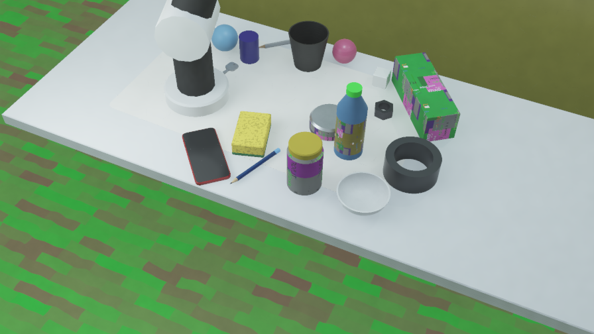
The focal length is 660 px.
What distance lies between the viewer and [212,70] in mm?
1409

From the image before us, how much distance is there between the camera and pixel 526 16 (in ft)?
5.357

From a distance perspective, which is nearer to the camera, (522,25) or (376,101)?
(376,101)

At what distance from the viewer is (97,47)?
1.588 meters

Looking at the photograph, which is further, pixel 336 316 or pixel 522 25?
pixel 336 316

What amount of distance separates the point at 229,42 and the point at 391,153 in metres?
0.496

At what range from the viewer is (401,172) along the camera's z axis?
1262 mm

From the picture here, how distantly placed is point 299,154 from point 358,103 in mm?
159

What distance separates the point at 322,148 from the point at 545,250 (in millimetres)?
443

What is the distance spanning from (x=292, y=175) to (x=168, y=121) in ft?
1.106

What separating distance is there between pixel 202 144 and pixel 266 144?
132 millimetres

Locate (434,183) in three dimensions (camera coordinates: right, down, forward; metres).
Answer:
(0.269, 0.033, 1.300)

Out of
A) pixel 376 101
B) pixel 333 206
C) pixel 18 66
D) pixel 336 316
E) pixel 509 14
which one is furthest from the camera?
pixel 18 66

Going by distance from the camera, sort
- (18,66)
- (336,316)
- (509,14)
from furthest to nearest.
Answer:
1. (18,66)
2. (336,316)
3. (509,14)

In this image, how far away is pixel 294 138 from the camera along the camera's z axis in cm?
122.6

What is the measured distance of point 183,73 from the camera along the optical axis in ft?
4.524

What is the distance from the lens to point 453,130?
1.376m

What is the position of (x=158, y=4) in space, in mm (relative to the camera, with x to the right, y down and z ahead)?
(-356, -419, 1713)

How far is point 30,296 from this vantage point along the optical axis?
193.9 centimetres

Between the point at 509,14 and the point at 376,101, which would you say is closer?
the point at 376,101

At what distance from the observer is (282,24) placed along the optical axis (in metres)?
1.981

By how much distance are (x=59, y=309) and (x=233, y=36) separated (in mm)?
964

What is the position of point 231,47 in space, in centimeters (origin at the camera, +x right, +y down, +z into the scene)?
(-15.3, -28.0, 155.7)
